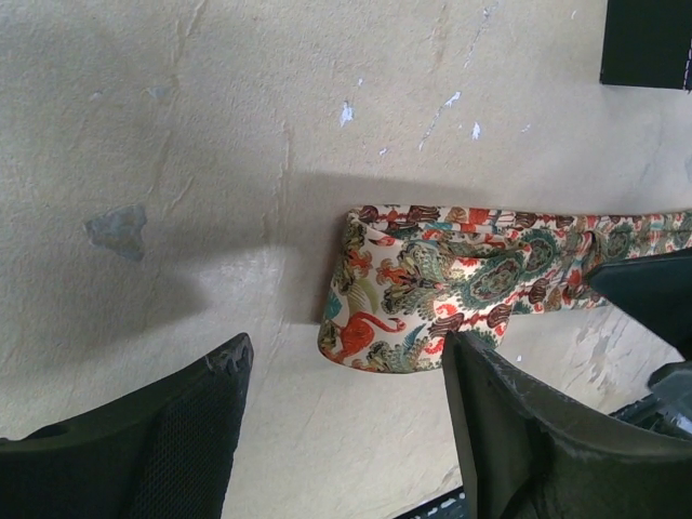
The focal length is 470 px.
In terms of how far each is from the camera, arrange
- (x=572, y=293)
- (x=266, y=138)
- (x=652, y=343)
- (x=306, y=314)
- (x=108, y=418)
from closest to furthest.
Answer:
(x=108, y=418) → (x=266, y=138) → (x=306, y=314) → (x=572, y=293) → (x=652, y=343)

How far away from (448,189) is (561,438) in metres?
0.156

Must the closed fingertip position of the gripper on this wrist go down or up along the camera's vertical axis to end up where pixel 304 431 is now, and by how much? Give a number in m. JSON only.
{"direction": "down", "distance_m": 0.052}

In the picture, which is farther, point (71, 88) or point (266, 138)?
point (266, 138)

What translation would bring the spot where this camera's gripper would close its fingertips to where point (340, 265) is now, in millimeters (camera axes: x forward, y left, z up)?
(27, 6, 24)

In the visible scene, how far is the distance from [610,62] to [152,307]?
9.95 inches

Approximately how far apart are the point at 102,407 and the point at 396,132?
0.139 m

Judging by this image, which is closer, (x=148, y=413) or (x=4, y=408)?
(x=148, y=413)

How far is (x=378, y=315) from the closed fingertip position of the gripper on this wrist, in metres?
0.019

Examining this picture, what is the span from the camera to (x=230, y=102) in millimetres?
146

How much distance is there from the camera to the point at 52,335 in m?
0.141

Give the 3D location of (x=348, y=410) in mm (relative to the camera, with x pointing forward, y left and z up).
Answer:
(223, -2, -73)

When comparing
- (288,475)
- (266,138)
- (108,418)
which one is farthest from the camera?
(288,475)

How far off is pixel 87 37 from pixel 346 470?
21.2cm

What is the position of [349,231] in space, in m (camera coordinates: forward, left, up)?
(0.173, -0.002, 0.010)

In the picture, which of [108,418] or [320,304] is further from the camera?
[320,304]

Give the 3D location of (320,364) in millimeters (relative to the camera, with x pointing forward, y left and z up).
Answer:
(203, 11, -46)

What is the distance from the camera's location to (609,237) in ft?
0.984

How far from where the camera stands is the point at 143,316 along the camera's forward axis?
0.154 m

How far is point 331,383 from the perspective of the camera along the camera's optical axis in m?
0.211

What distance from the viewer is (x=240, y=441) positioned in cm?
19.3

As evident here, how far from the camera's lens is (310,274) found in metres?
0.184

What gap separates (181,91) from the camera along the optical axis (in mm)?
138

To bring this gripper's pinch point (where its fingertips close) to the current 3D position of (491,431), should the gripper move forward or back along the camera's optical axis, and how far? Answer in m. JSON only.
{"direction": "back", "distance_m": 0.046}

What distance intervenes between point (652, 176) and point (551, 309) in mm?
133

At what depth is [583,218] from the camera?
279mm

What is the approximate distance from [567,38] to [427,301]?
159 millimetres
